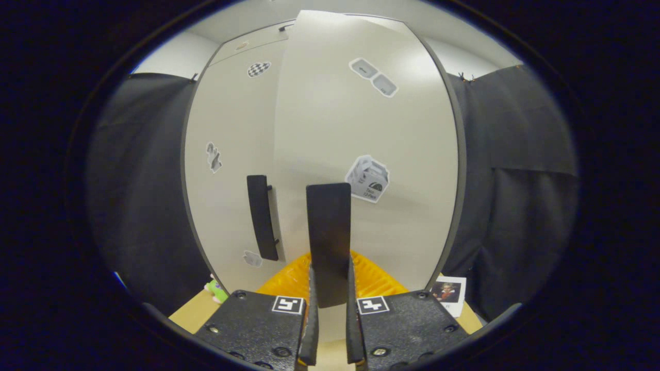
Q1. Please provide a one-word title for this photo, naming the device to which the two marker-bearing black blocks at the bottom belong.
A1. Gripper

Q2. How distant is the point @ 447,293 from the surface at 258,179? Reply in plain English.
A2. Around 524 mm, point to point.

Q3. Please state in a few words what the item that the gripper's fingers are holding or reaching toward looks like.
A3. A dark, upright, flat bar

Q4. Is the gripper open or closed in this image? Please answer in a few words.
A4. Open, with a narrow gap

